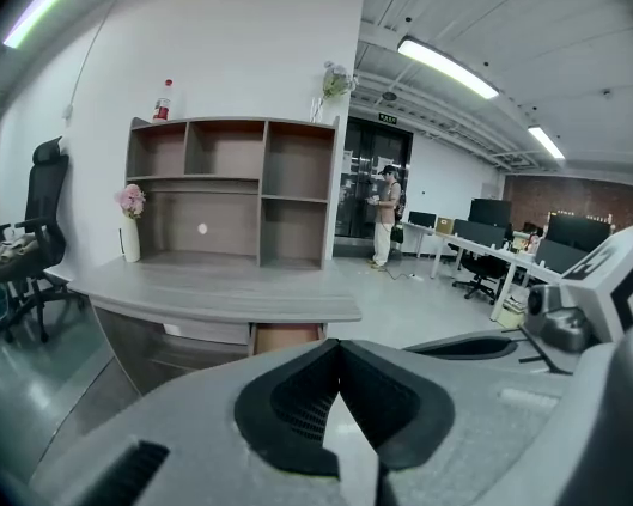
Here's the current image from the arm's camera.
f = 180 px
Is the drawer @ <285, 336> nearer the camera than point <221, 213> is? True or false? True
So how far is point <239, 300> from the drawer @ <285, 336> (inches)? 6.7 in
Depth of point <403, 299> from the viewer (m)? 1.863 m
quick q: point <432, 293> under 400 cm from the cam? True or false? True
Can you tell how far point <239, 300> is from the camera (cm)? 46.4 cm
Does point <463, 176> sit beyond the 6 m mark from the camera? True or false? False
